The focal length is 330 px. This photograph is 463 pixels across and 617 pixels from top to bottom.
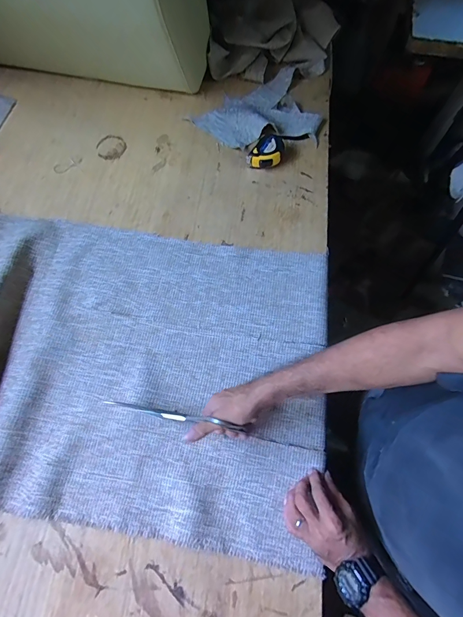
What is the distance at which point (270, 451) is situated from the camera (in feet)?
1.85

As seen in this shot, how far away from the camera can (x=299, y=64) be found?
0.89 metres

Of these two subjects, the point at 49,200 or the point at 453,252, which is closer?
the point at 49,200

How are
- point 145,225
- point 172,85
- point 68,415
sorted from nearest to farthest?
point 68,415 < point 145,225 < point 172,85

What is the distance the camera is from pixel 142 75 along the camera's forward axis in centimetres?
83.0

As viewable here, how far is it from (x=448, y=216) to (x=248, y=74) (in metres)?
1.16

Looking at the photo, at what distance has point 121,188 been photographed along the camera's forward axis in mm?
773

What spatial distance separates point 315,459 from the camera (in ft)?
1.83

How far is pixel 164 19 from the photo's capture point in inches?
24.87

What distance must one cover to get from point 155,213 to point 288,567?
0.71 m

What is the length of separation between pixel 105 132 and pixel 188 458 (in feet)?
2.64

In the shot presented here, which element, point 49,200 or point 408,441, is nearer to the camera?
point 408,441

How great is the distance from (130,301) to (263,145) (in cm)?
46.9

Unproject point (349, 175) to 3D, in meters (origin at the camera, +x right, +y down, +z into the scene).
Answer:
(0.571, -0.641, 1.579)

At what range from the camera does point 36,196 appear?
76.1 cm

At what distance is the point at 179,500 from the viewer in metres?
0.53

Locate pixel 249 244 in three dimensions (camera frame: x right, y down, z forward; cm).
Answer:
(3.9, -14.0, 71.8)

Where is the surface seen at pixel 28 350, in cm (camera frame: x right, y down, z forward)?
(-38.7, 8.0, 62.4)

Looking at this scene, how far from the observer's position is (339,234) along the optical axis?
5.332 feet

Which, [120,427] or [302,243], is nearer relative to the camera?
[120,427]

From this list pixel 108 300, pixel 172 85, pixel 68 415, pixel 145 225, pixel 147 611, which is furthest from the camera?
pixel 172 85

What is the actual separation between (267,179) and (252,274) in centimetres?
25.1

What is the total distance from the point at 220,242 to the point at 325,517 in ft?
1.75
